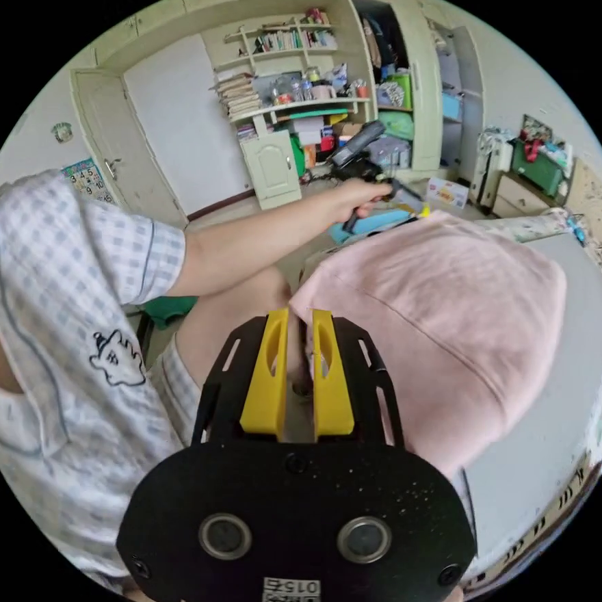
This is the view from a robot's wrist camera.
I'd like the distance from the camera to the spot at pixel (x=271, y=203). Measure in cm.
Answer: 178.1cm.
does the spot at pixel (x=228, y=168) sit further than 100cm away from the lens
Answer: Yes.
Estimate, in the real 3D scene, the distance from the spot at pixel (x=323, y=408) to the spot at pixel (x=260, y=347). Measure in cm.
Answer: 4.2cm.
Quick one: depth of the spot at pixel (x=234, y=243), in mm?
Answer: 225mm.
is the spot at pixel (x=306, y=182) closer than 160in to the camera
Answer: Yes.
